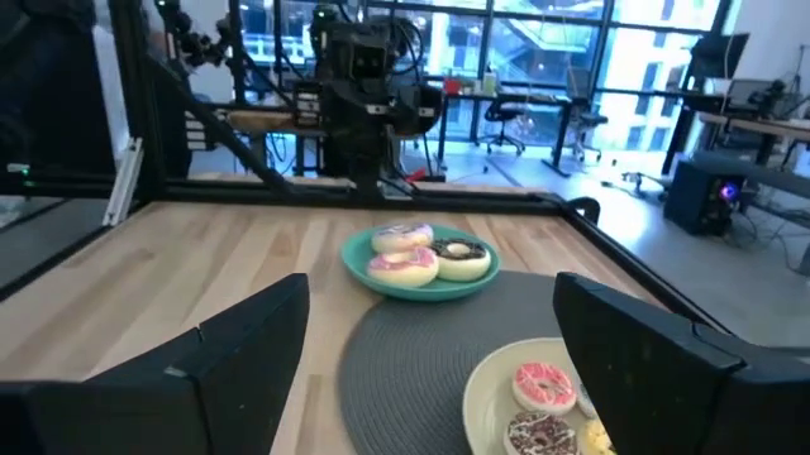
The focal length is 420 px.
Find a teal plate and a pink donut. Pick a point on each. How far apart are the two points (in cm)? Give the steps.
Teal plate: pixel (439, 290), depth ≈ 43.6 cm
Pink donut: pixel (544, 389), depth ≈ 32.1 cm
Difference across the image ≈ 9.4 cm
Depth difference = 43.6 − 32.1 = 11.5 cm
Distance = √(difference across the image² + depth difference²) = √(9.4² + 11.5²) = 14.9 cm
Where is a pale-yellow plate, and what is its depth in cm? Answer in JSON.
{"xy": [490, 406], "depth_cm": 31.7}
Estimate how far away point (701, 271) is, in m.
2.51
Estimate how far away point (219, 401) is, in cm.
6.3
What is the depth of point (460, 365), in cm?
37.1
